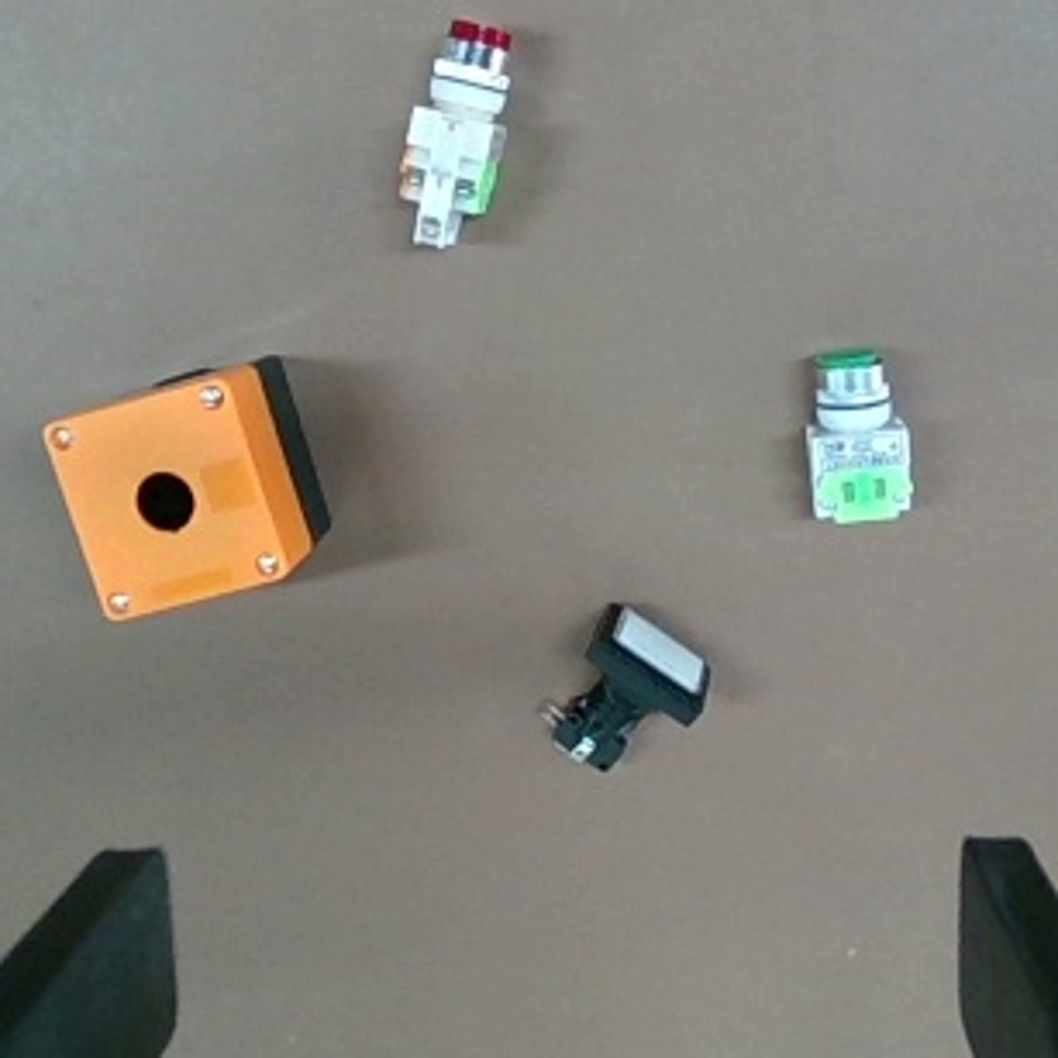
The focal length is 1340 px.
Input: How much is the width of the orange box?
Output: I'd say 8.6 centimeters.
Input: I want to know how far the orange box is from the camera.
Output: It's 46.9 centimeters away.
